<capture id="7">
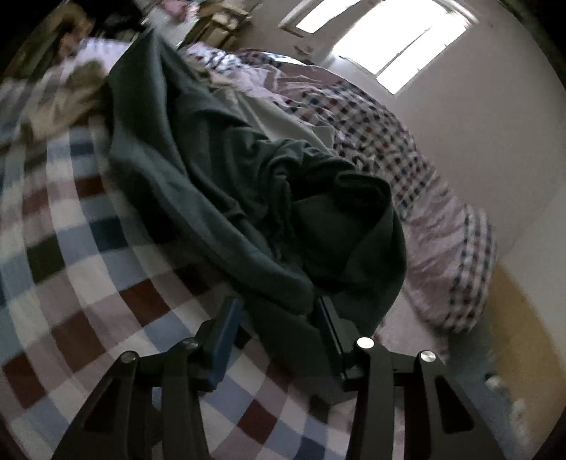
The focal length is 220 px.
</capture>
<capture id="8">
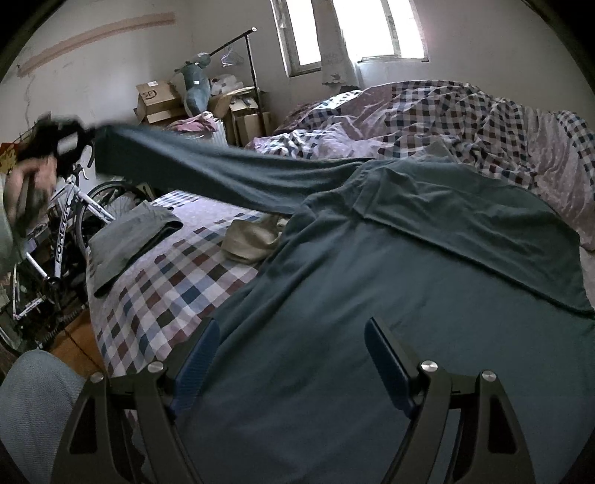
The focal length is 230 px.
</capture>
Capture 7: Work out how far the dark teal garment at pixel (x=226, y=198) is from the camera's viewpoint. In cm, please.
17.6 centimetres.
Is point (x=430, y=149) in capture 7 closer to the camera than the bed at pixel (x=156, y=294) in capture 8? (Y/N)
N.
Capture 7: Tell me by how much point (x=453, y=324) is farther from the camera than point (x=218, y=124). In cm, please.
21.7 centimetres.
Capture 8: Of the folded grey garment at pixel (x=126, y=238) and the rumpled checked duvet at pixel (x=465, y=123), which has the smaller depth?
The folded grey garment.
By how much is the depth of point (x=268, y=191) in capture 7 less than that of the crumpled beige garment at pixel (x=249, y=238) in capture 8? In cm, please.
12.7 centimetres.
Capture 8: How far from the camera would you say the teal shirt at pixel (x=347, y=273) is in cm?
25.0 centimetres.
